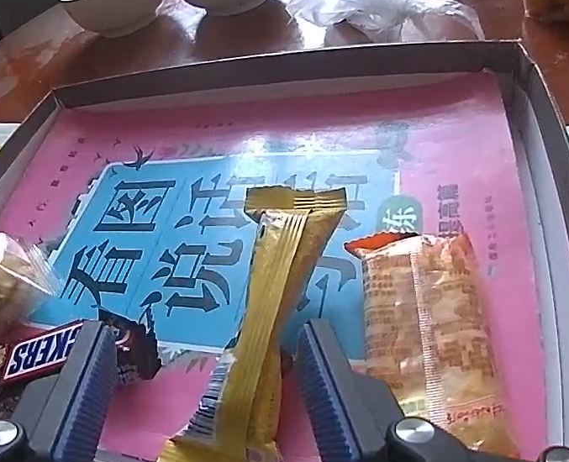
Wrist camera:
the orange-wrapped biscuit pack seen at (435, 336) depth (from camera):
150 mm
camera depth of the surface at (65, 413):
83 mm
true distance the long gold-wrapped bar seen at (267, 328) to the shallow grey cardboard tray seen at (545, 151):
146 mm
range the surface at (475, 134) to the orange-wrapped biscuit pack seen at (435, 336):
122 mm
distance from the surface at (37, 61) to the surface at (479, 291):
498 mm
depth at the surface at (462, 107):
248 mm
distance camera to the long gold-wrapped bar seen at (267, 328):
157 mm
